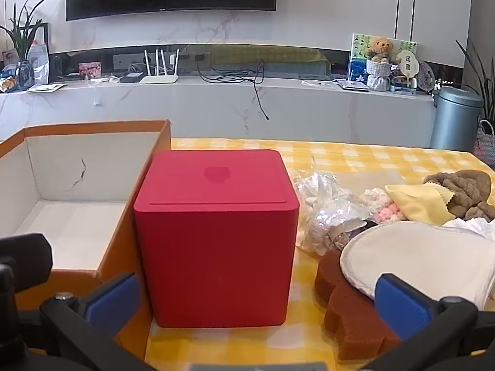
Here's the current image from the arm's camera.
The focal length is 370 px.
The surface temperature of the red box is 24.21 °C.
Tell me how far into the scene the yellow cloth near [420, 202] sits, measured from the camera. I need it in cm. Roughly is fine.
40 cm

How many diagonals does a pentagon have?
Five

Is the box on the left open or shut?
Open

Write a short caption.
A robot gripper faces a cluttered table with a yellow checkered cloth and a red box.

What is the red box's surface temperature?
The red box's surface temperature is 24.21 °C.

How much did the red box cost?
Can't tell from the photo

Hey, how wide's the red cube box near [215, 241]? I need it in cm. Roughly is fine.
11 cm

